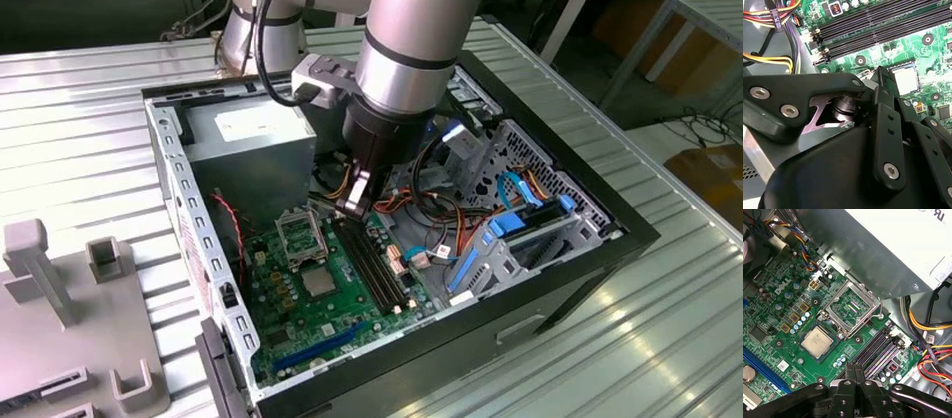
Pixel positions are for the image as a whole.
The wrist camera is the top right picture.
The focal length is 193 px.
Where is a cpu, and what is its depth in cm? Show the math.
Position in the image: (908, 80)
Edges: (902, 64), (911, 91)
Size in pixels = √((911 − 902)² + (91 − 64)²) = 28 px
Actual size ≈ 3.5 cm
Distance = focal length × actual size / size in pixels = 193 × 3.5 / 28 = 24.1 cm
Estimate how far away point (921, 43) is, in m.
0.20
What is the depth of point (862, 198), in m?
0.06
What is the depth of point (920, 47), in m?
0.21
